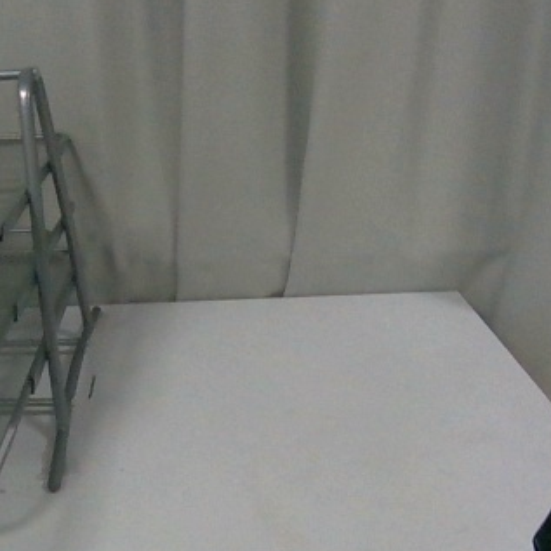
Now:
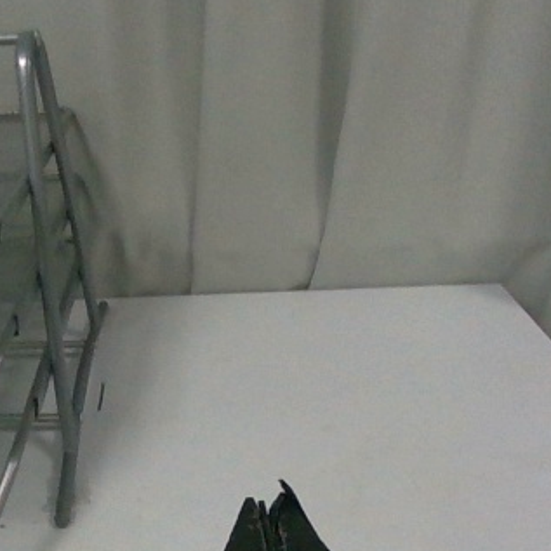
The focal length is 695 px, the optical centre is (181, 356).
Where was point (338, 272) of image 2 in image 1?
[308, 279]
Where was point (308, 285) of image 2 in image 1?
[282, 293]
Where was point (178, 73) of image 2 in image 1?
[160, 103]
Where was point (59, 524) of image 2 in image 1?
[52, 488]
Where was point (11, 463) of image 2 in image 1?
[8, 432]
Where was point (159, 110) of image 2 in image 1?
[144, 135]
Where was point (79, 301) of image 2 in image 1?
[73, 307]
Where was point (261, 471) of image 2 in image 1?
[231, 446]
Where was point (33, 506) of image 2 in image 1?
[29, 475]
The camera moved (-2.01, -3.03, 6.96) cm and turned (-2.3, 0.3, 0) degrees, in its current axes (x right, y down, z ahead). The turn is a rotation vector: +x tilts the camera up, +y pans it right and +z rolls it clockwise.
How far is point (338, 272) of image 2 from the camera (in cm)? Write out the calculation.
In image 1: (308, 279)
Lens distortion: small
Corrected for the turn = (308, 279) rotated by (2.3, -0.3, 0) degrees = (305, 251)
Parallax in x = 305 − 338 = -33 px
Pixels from centre = 305 − 181 = 124 px
Depth = (focal length × move right − pixels from centre × move ahead) ÷ parallax = (695 × (-2.01) − 124 × 6.96) ÷ (-33) = (-1396.95 − 863.04) ÷ (-33) = -2259.99 ÷ (-33) = 68.5 cm
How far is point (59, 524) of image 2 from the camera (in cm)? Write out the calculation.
In image 1: (52, 488)
Lens distortion: small
Corrected for the turn = (52, 488) rotated by (2.3, -0.3, 0) degrees = (49, 459)
Parallax in y = 459 − 524 = -65 px
Pixels from centre = 459 − 356 = 103 px
Depth = (focal length × move down − pixels from centre × move ahead) ÷ parallax = (695 × (-3.03) − 103 × 6.96) ÷ (-65) = (-2105.85 − 716.88) ÷ (-65) = -2822.73 ÷ (-65) = 43.4 cm
